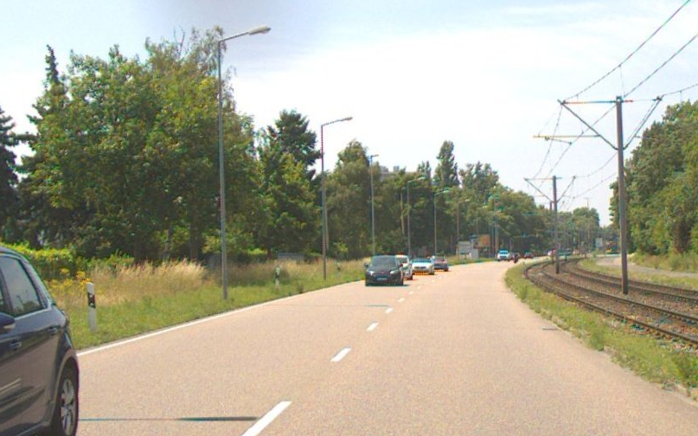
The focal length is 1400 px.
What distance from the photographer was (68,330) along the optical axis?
37.4 feet

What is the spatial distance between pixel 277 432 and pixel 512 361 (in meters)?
9.21

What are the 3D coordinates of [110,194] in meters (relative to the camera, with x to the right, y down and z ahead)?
(-11.58, -1.08, 69.68)

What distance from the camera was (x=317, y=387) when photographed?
16404 mm

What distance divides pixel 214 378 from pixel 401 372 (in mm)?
2477

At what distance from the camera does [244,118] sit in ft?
256

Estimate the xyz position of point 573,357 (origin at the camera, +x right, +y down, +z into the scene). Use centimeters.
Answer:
(346, 206, 2126)

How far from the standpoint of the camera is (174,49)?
7534cm

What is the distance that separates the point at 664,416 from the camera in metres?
13.3

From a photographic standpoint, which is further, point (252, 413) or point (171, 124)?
point (171, 124)

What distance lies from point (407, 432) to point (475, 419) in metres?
1.04

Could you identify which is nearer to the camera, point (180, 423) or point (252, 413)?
point (180, 423)

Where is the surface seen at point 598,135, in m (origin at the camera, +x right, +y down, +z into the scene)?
(9.77, -3.09, 54.05)

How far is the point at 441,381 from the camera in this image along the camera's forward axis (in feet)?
56.7

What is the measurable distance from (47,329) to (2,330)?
0.70m

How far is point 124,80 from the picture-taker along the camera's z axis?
66398 mm

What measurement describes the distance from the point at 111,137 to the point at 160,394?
5022 centimetres

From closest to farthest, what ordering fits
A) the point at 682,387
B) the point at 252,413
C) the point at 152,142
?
the point at 252,413
the point at 682,387
the point at 152,142

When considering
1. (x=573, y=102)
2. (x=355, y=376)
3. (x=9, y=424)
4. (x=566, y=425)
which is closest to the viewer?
(x=9, y=424)

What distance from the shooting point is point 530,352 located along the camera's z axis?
22817 millimetres

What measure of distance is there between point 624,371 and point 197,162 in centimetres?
4736

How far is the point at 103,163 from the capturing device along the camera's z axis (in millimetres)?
65328
